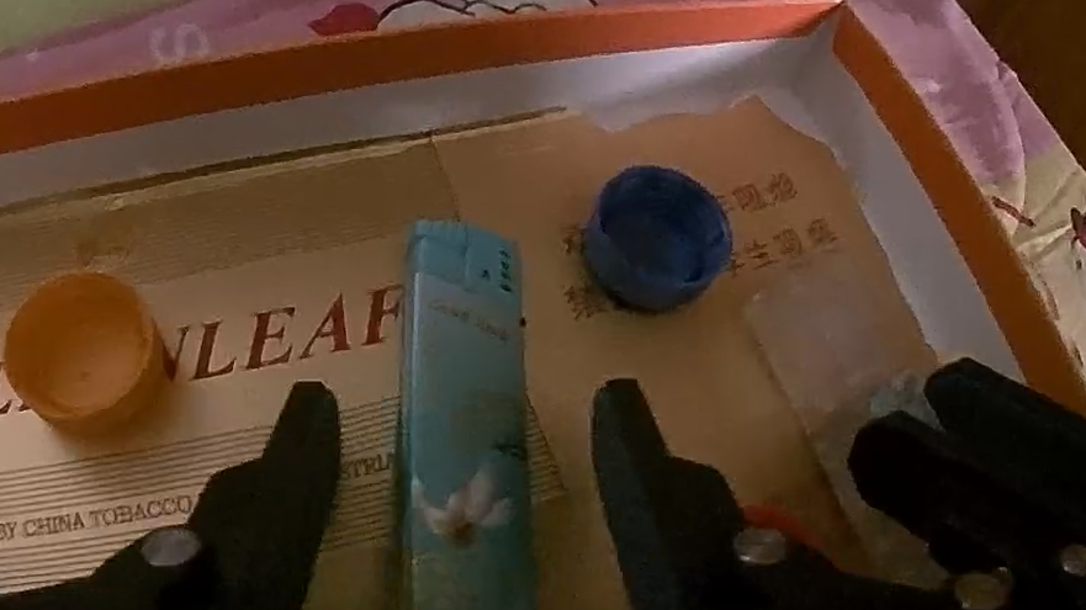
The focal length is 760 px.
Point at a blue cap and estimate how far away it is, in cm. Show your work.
Position in the image: (660, 239)
Edges: (602, 187), (703, 292)
Apparent span = √((703 - 602)² + (292 - 187)²) = 146 px
Real span ≈ 3.0 cm
Depth = focal length · real span / apparent span = 760 · 3.0 / 146 = 15.6 cm
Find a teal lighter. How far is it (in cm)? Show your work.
Position in the image: (469, 455)
Edges: (397, 442), (526, 440)
Apparent span = √((526 - 397)² + (442 - 440)²) = 129 px
Real span ≈ 2.2 cm
Depth = focal length · real span / apparent span = 760 · 2.2 / 129 = 13.0 cm
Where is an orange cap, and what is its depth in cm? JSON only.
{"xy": [86, 350], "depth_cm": 12.4}
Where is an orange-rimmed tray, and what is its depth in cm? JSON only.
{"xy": [259, 79], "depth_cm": 14.5}
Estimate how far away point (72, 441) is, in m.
0.121
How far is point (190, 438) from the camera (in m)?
0.126
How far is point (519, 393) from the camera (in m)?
0.129
